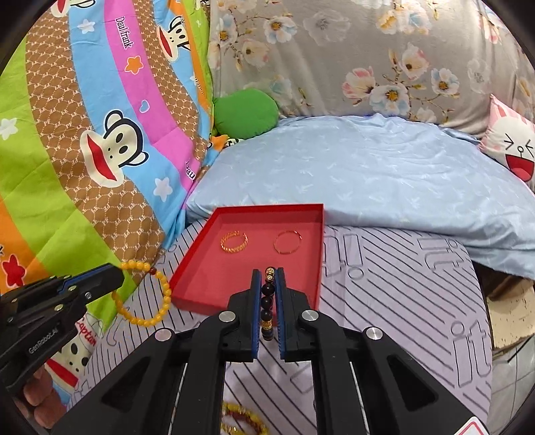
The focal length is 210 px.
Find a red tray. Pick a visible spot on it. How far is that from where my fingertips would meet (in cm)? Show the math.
Where the fingertips would meet: at (270, 282), depth ≈ 12.9 cm
Red tray: at (209, 274), depth ≈ 37.6 cm
Forward = object depth - fingertip depth = 37.6 - 12.9 = 24.7 cm
Right of the fingertips ≈ -11.4 cm
Down from the fingertips ≈ 5.6 cm
Total distance = √(forward² + right² + down²) = √(24.7² + (-11.4)² + 5.6²) = 27.8 cm
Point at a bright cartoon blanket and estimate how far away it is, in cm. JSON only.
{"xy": [121, 177], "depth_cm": 39.1}
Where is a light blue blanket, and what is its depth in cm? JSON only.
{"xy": [376, 171], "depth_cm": 49.0}
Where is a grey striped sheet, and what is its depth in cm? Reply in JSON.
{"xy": [411, 284], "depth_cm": 26.4}
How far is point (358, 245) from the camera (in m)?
0.36
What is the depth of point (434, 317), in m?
0.21
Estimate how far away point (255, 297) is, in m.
0.09
